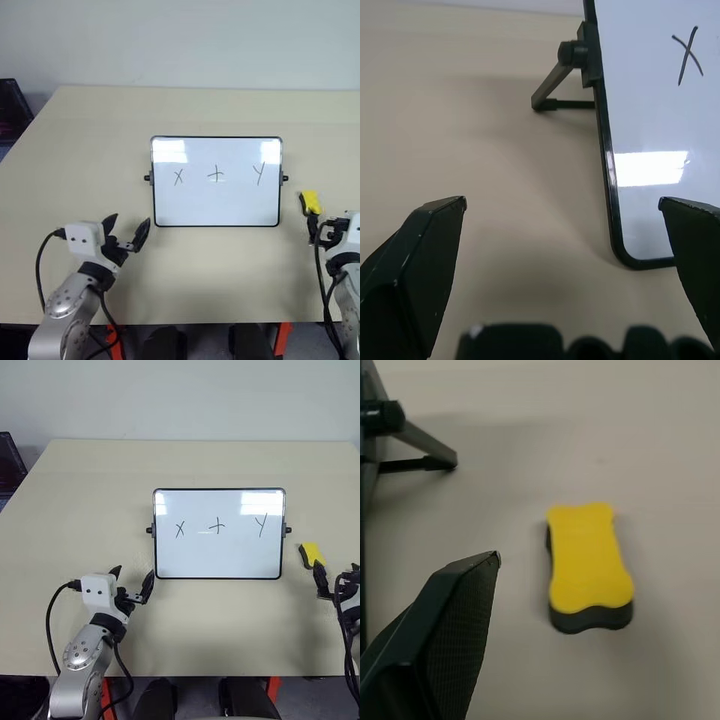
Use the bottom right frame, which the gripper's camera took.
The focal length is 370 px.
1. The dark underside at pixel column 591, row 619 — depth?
16.7 cm
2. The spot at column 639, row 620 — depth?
17.7 cm
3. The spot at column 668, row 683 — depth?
15.2 cm
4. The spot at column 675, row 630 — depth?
17.0 cm
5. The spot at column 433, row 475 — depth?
26.0 cm
